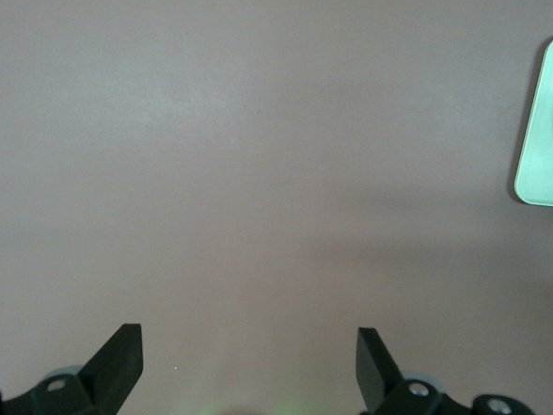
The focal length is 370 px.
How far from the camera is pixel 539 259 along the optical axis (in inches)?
24.60

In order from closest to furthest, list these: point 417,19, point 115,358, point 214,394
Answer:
point 115,358 → point 417,19 → point 214,394

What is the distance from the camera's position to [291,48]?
0.575 m

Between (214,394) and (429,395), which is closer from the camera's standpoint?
(429,395)

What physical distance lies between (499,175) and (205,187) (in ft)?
1.607

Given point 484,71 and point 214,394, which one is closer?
point 484,71

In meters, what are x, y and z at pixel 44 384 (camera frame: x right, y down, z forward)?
(-0.066, 0.051, 0.102)

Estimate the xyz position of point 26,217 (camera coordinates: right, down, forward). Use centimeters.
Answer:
(-44.0, 1.8, 63.2)

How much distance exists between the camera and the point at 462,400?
670mm

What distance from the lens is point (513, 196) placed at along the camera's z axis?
608 mm

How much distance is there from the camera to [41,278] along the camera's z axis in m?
0.650

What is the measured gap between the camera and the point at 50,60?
23.04 inches

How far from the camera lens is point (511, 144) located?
593 mm

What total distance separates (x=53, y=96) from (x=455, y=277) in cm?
74.7

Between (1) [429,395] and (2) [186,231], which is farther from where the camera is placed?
(2) [186,231]

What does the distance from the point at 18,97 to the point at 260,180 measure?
1.395ft

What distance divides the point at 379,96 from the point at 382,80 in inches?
0.98

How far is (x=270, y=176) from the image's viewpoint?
2.000 ft

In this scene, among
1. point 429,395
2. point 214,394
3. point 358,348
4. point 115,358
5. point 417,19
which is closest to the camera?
point 429,395

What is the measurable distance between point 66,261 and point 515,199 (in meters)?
0.785

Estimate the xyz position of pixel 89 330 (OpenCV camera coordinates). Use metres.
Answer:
(-0.347, 0.229, 0.667)

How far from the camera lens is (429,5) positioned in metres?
0.560

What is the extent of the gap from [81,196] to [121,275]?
15.5cm
